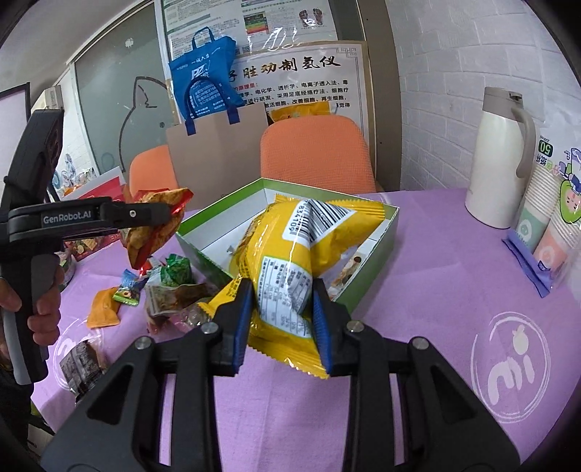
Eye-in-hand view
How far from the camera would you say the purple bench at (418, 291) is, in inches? Approximately 9.1 inches.
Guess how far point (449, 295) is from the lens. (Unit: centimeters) Looks like 21.1 centimeters.
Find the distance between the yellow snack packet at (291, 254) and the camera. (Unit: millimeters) Somewhere near 107 millimeters.
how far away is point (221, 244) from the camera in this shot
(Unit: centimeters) Approximately 38.8 centimeters.
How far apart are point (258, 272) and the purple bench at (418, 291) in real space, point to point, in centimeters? That's roughly 22.5 centimeters.
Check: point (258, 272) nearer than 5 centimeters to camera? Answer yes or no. No.
